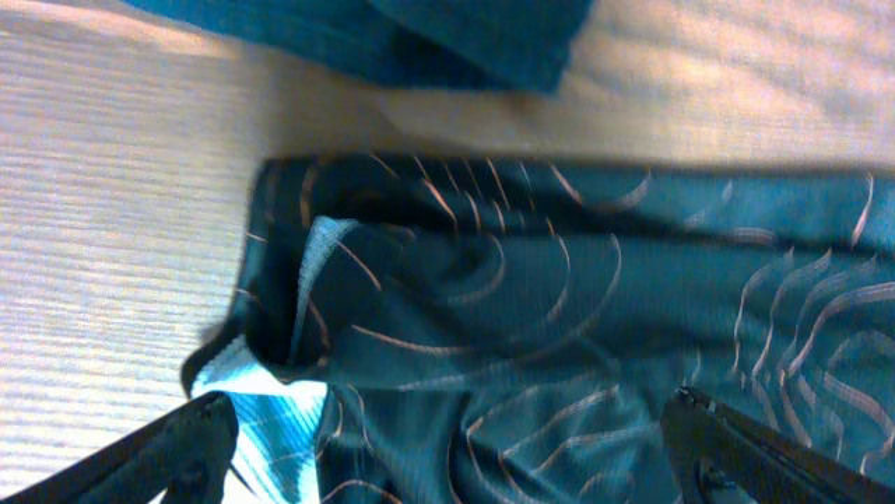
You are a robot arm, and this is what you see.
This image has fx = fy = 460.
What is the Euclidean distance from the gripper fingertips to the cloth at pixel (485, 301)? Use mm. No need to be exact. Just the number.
74
